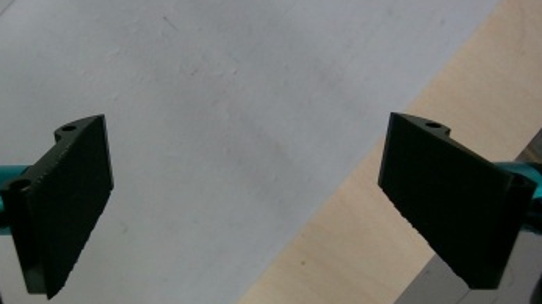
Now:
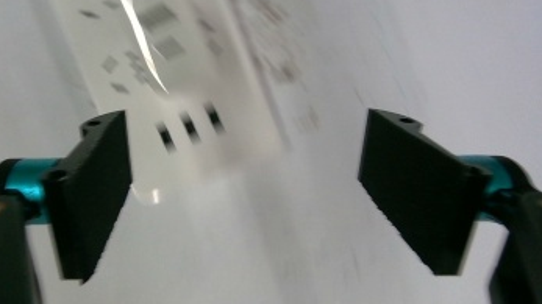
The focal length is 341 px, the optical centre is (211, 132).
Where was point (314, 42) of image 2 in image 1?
out of view
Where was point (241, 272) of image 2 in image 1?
[86, 83]
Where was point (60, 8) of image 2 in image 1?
out of view
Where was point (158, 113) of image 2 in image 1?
out of view
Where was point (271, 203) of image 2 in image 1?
[83, 15]
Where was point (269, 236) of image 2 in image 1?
[95, 42]
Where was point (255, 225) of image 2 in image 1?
[79, 38]
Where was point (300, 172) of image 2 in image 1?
out of view
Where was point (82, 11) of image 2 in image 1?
out of view
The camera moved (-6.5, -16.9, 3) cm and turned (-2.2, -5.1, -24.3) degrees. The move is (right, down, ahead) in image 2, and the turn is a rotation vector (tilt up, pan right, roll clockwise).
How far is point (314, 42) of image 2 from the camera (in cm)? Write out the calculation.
Match in image 1: out of view, so can't triangulate
Depth ≈ 21.1 cm
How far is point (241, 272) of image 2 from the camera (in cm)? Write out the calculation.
Match in image 1: (86, 83)
Lens distortion: small
With the camera's turn undone = (86, 83) rotated by (2.2, 5.1, 24.3) degrees = (151, 31)
Disparity in y = 31 − 272 = -241 px
Pixels from centre = 31 − 132 = -101 px
Depth = (focal length × move down − pixels from centre × move ahead) ÷ disparity = (341 × (-16.9) − (-101) × 3) ÷ (-241) = (-5762.9 − (-303)) ÷ (-241) = -5459.9 ÷ (-241) = 22.7 cm
